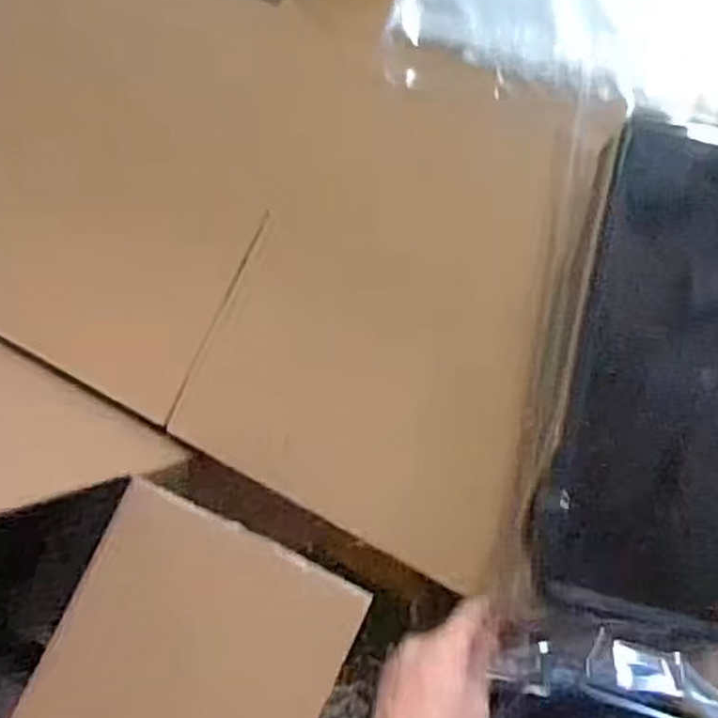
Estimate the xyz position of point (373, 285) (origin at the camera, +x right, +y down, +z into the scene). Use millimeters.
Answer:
(18, -69, 664)

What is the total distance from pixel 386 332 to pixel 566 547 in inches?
11.11

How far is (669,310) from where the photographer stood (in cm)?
42.7

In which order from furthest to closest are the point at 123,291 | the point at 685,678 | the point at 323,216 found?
1. the point at 123,291
2. the point at 323,216
3. the point at 685,678

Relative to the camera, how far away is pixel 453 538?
665 millimetres

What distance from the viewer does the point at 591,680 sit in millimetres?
440

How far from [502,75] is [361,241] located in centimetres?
19.1

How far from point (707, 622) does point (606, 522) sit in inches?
3.14

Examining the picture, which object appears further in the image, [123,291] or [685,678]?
[123,291]

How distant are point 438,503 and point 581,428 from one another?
0.248m

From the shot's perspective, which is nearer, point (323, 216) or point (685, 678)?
point (685, 678)

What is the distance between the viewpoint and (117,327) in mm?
851

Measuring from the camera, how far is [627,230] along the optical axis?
1.404 feet

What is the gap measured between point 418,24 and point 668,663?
0.497 m

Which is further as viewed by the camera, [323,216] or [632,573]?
[323,216]

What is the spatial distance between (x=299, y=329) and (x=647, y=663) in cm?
38.5

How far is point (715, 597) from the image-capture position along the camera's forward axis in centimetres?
42.4

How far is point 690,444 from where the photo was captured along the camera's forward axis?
42.9cm

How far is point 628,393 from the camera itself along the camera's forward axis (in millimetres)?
437

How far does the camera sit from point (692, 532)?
1.412 ft

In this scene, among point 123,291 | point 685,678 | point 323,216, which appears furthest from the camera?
point 123,291

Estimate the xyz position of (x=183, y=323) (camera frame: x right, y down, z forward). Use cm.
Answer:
(-18.7, -4.6, 87.1)

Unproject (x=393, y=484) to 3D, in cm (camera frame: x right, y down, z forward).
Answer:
(3.7, 10.8, 67.7)
